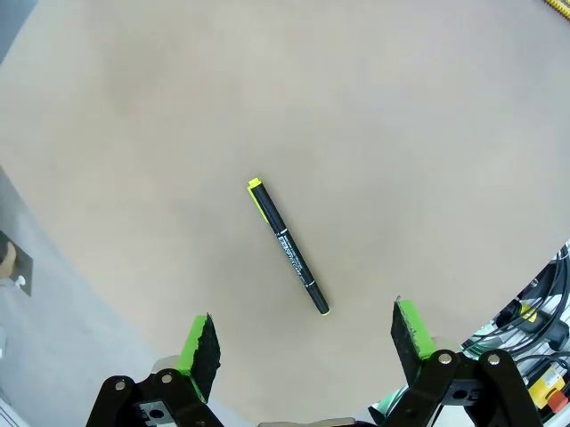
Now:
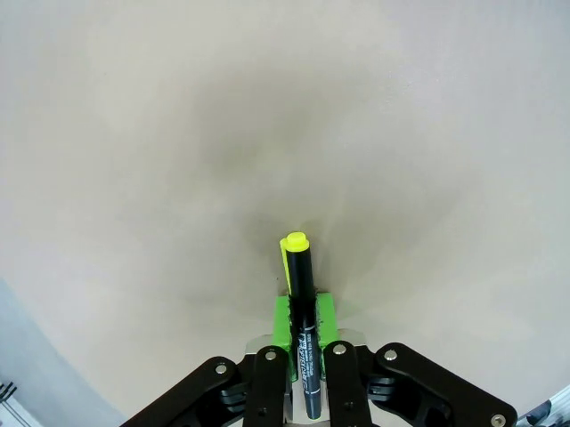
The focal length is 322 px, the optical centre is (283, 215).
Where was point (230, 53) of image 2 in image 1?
[209, 94]
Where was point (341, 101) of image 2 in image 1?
[269, 103]
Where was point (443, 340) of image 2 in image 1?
[383, 232]
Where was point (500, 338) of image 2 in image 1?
[431, 225]
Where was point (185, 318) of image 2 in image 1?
[214, 255]
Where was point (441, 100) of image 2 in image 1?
[321, 86]
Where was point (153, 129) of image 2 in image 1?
[178, 142]
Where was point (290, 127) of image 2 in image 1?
[247, 123]
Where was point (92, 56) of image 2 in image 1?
[134, 110]
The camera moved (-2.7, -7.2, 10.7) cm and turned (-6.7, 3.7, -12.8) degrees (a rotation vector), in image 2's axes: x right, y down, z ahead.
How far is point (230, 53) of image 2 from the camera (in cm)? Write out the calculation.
Match in image 1: (209, 94)
Lens distortion: too large to triangulate
Depth by eye ≈ 12.1 cm
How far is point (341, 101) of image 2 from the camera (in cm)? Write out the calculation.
Match in image 1: (269, 103)
Lens distortion: too large to triangulate
Depth by eye ≈ 12.4 cm
